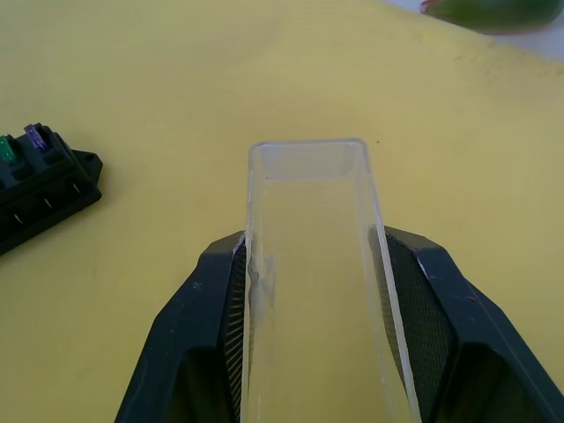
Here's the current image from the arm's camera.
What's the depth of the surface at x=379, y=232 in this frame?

92mm

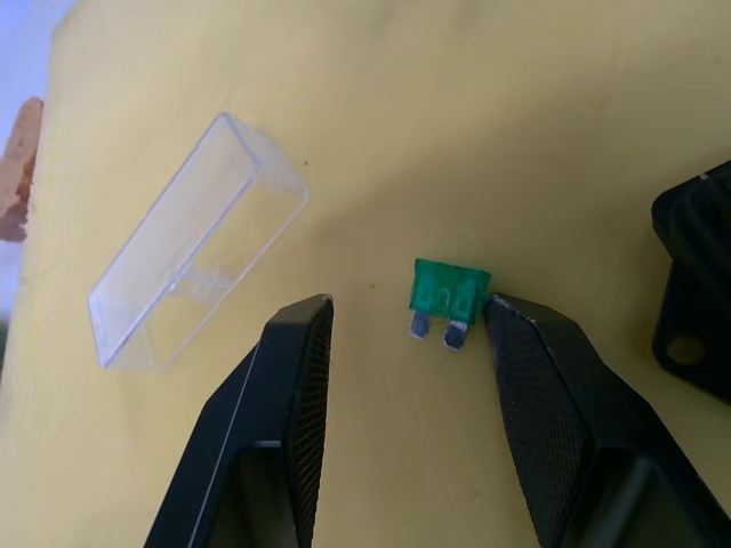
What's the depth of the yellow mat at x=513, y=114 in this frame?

109mm

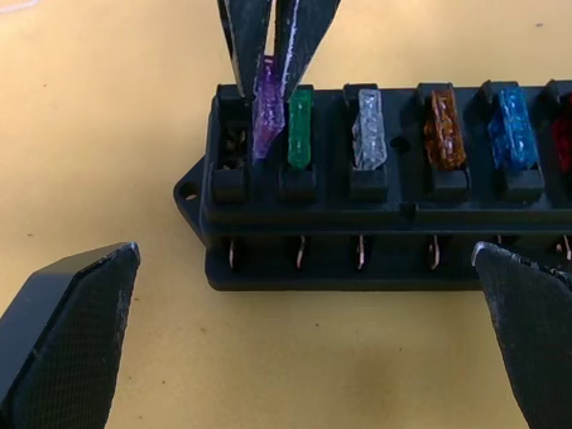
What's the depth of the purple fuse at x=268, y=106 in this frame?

103mm

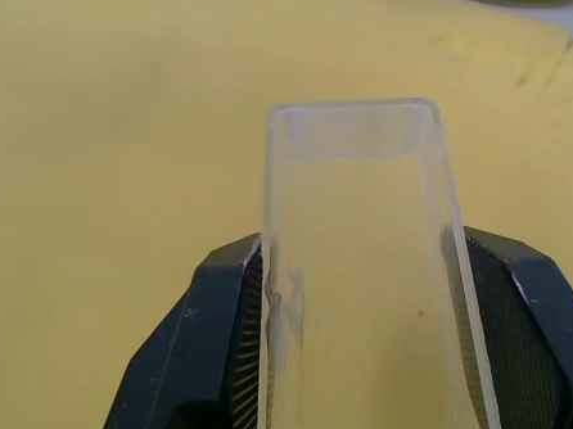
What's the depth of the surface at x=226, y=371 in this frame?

63mm

